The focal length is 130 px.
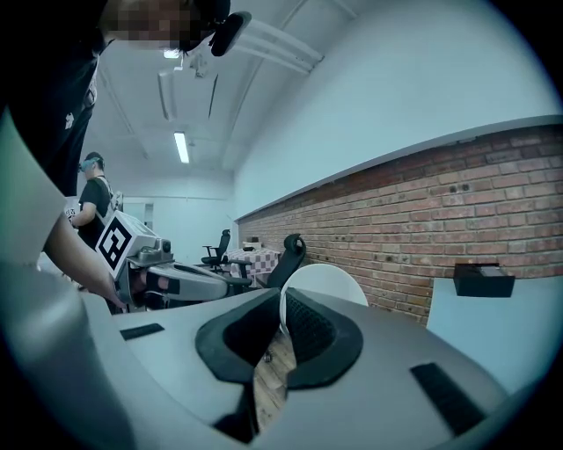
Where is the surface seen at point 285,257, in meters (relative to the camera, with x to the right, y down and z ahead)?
(0.029, 0.337, 1.268)

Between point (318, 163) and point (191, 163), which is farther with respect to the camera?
point (191, 163)

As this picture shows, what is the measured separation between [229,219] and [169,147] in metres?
2.751

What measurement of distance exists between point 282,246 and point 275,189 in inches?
29.50

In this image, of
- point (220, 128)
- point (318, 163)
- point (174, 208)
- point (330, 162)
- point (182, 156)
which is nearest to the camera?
point (330, 162)

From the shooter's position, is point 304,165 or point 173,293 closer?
point 173,293

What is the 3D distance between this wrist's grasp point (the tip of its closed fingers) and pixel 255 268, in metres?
1.584

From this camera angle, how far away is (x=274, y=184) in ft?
5.396

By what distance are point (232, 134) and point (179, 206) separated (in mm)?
2661

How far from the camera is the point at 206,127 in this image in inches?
85.12

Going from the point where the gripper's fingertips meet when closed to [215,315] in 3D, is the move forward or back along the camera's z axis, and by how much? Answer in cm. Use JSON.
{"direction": "back", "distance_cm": 5.2}

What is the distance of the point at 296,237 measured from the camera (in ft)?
3.615

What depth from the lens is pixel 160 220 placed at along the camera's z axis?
10.145 ft

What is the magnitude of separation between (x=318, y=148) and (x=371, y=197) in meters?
0.583

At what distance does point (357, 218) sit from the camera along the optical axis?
861 millimetres

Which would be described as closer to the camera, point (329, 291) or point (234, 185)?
point (329, 291)

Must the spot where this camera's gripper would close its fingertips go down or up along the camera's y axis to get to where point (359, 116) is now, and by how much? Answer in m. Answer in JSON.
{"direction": "up", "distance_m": 0.748}

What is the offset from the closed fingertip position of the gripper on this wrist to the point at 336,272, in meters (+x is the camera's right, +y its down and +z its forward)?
(0.059, -0.005, 0.012)

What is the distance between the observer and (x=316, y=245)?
1215 millimetres

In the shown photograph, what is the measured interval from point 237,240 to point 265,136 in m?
3.181

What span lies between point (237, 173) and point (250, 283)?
357.3cm

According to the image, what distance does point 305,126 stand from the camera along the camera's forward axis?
1105 mm

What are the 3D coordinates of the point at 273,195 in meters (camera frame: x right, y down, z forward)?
(-0.121, -0.362, 1.687)

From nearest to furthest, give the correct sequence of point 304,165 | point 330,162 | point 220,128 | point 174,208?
point 330,162
point 304,165
point 220,128
point 174,208

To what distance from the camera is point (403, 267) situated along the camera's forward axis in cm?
58.4

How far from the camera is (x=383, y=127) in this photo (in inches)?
21.01

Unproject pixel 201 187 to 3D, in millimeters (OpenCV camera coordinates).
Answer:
(-2574, -1135, 3738)
